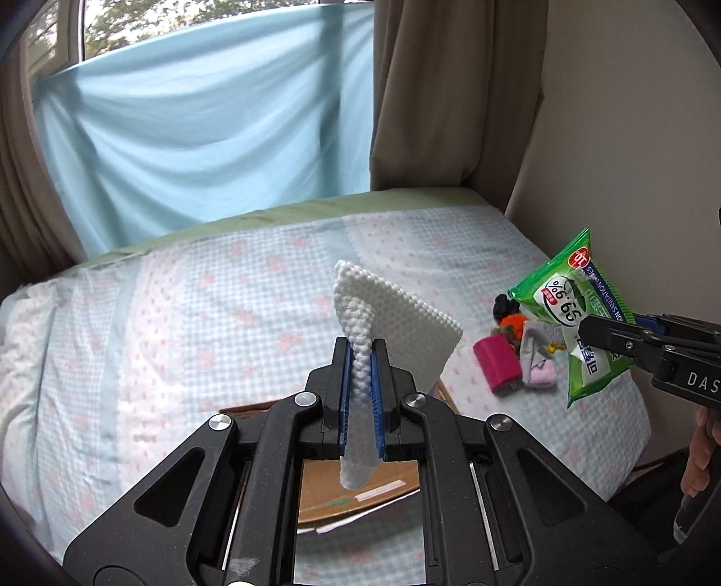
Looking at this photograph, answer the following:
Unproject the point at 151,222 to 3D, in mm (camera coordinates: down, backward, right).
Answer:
(-210, -835, -813)

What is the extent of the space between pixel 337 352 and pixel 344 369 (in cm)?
1.1

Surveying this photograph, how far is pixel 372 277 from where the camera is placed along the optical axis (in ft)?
0.42

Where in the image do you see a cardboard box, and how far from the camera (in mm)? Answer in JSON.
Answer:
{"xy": [356, 496], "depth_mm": 287}

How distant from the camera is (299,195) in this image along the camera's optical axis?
1.02m

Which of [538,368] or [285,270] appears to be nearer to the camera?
[538,368]

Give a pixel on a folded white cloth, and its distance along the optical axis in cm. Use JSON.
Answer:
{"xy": [397, 328], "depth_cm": 13.7}

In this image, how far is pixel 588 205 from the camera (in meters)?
0.63

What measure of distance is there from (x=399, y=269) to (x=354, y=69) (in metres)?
0.69

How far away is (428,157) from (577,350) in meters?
0.81

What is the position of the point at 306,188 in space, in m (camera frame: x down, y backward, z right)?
(-0.340, -1.011, -0.210)

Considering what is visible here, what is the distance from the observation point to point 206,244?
25.52 inches

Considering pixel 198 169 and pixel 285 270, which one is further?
pixel 198 169

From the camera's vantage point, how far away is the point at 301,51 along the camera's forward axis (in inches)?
24.99

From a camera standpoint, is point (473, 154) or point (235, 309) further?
point (473, 154)

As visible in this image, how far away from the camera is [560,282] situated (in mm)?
145

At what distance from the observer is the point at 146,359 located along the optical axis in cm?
43.0

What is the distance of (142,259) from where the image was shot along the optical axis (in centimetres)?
60.1

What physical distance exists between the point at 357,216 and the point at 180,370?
58.1 centimetres
